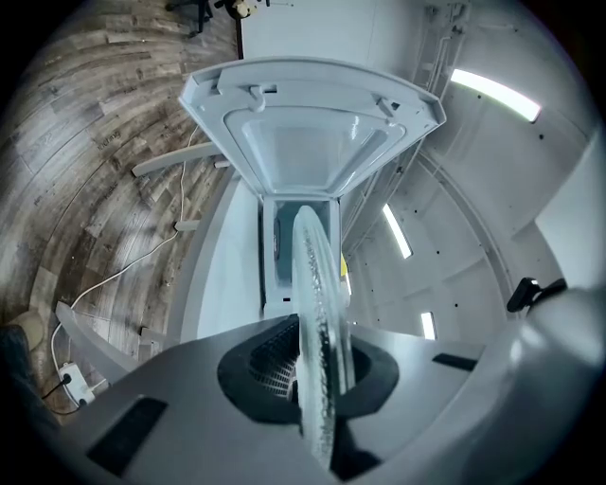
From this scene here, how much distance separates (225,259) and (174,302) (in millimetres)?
97

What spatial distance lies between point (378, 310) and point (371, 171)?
15.348ft

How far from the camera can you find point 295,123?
12.5cm

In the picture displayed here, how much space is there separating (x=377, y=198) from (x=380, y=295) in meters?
2.778

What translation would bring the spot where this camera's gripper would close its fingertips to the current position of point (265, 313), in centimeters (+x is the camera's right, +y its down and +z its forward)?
(-11.9, 15.4, 28.1)

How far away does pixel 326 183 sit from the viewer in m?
0.336

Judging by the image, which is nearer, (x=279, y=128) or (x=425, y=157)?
(x=279, y=128)

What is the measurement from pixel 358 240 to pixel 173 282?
4912 mm

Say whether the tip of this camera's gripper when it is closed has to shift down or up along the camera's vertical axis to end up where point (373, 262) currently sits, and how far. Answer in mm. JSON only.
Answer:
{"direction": "down", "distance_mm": 569}

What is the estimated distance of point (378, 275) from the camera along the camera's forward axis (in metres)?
3.950

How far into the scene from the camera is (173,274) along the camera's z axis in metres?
0.785

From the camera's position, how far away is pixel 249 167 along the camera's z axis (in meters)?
0.211

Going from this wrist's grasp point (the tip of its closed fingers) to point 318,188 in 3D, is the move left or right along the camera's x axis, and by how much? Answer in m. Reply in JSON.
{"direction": "right", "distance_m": 0.035}

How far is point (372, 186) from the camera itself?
3348 millimetres

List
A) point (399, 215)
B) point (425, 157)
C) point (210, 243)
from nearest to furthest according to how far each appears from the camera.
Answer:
point (210, 243) < point (425, 157) < point (399, 215)

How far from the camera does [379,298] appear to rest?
12.522 feet

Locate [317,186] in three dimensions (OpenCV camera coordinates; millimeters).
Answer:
(38, -149, 358)

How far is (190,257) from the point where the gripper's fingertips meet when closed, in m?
0.185

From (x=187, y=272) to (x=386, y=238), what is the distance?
4258 millimetres

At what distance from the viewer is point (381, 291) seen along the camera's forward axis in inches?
148.04

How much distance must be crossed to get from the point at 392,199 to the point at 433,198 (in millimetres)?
1173

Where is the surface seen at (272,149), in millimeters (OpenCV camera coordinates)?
(-43, -132, 178)

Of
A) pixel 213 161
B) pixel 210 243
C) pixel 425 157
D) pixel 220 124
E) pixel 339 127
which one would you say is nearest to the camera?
pixel 220 124

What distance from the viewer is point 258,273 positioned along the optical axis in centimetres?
43.3

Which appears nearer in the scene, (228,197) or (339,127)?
(339,127)

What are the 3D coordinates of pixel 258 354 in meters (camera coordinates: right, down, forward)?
(-0.023, 0.059, 0.062)
